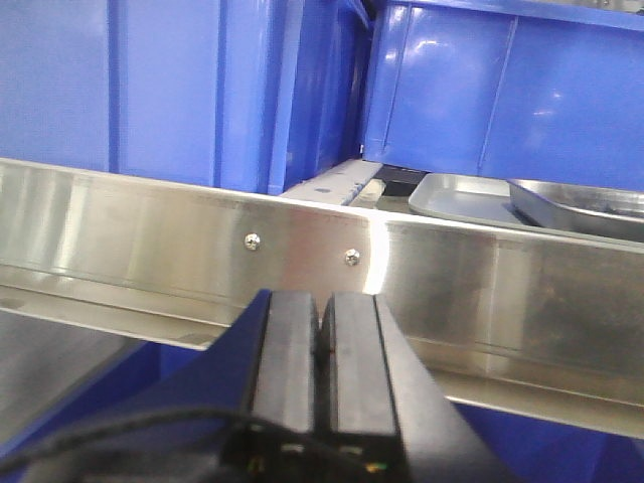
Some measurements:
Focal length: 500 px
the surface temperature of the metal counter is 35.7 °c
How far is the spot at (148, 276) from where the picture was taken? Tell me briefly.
Estimated at 28.6 cm.
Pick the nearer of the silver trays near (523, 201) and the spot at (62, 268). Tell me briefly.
the spot at (62, 268)
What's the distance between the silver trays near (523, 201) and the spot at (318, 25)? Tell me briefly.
Around 21.2 cm.
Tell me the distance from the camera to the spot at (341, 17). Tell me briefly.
About 46.2 cm from the camera.
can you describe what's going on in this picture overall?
a dark gripper with two fingers pressed together points toward a shiny metal counter or shelf with two round screw or bolt heads on its front edge. a couple of silver, tray-like metal items sit on top at the right, with bright blue panels behind. there's more blue below the metal edge, and a dark cable curves across the bottom of the view.
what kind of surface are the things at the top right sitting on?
a shiny metal counter or shelf
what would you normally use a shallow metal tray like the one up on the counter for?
holding or carrying things
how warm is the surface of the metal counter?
the metal counter's surface is at 35.7 °c.
